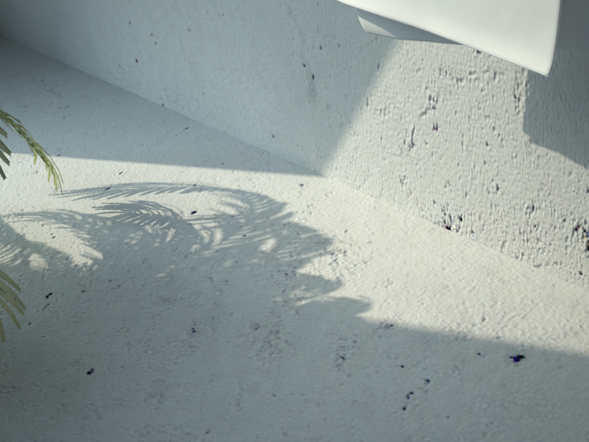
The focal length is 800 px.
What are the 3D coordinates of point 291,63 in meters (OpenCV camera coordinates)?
(-0.01, -0.32, 1.61)

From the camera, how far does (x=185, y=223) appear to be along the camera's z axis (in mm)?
1648

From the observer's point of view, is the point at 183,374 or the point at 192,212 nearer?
the point at 183,374

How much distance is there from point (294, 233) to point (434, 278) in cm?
31

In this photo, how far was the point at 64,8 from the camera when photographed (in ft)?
7.79

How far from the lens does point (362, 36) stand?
1.41 meters

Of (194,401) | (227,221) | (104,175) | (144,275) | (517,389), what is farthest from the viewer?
(104,175)

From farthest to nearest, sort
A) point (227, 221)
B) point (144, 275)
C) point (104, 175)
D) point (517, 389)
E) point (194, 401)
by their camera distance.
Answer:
point (104, 175)
point (227, 221)
point (144, 275)
point (194, 401)
point (517, 389)

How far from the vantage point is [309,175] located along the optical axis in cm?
173

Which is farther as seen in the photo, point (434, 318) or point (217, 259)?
point (217, 259)

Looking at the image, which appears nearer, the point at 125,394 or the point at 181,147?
the point at 125,394

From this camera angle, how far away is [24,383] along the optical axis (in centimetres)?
132

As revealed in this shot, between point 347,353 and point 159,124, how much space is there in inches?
40.8

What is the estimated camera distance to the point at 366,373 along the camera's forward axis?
121cm

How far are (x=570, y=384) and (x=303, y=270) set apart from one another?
0.51 meters

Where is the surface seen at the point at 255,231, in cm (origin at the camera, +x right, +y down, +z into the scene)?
(-8, 2, 158)

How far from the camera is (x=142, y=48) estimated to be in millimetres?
2098

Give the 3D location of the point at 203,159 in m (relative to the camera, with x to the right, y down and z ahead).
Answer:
(-0.21, -0.14, 1.87)

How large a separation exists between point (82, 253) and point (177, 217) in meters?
0.21

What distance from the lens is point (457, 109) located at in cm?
131

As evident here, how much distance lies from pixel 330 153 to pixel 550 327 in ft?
2.02

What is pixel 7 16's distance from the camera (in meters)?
2.80

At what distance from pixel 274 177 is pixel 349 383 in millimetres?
656
